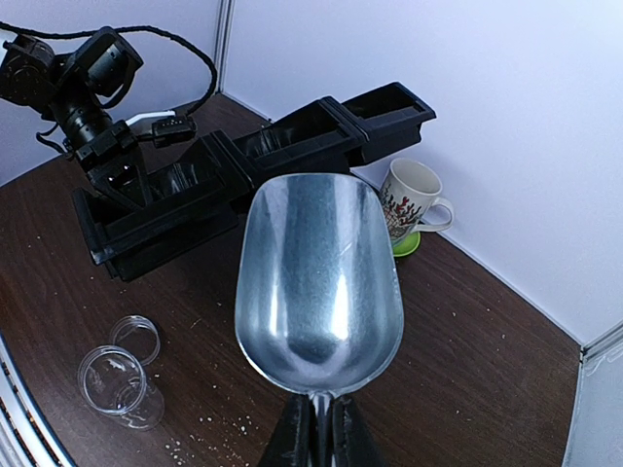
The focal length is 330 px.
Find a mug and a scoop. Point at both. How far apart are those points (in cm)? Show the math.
Mug: pixel (410, 190), depth ≈ 48.0 cm
Scoop: pixel (321, 320), depth ≈ 12.0 cm
Offset in the image plane ≈ 16.8 cm
Depth offset = 48.0 − 12.0 = 36.0 cm
Distance = √(offset in the image plane² + depth offset²) = √(16.8² + 36.0²) = 39.7 cm
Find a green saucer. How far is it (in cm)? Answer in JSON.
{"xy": [410, 243], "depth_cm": 58.4}
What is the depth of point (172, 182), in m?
0.304
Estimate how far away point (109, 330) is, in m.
0.359
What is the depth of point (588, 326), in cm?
53.1
